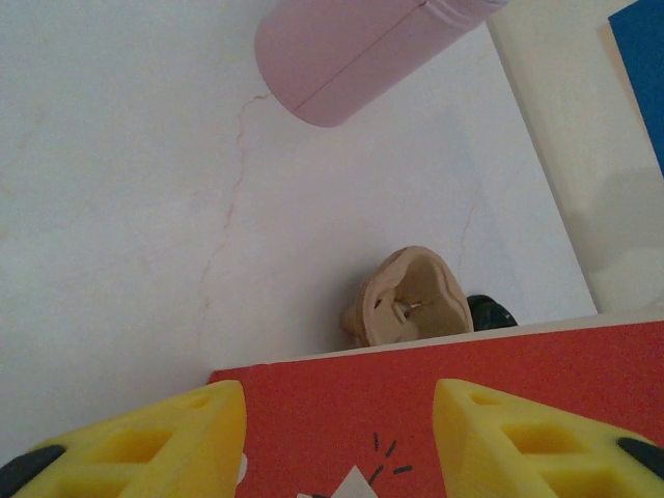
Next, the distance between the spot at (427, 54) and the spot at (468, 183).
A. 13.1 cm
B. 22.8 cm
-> B. 22.8 cm
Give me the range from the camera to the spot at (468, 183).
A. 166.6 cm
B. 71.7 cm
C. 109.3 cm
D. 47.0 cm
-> D. 47.0 cm
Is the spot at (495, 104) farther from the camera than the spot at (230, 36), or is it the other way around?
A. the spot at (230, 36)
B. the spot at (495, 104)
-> B. the spot at (495, 104)
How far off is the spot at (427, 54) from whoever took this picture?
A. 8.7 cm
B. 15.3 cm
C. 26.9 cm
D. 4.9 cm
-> C. 26.9 cm
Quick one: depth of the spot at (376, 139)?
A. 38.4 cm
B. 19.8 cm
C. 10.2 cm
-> A. 38.4 cm
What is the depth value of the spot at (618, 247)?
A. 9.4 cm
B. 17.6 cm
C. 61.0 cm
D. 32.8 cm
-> C. 61.0 cm
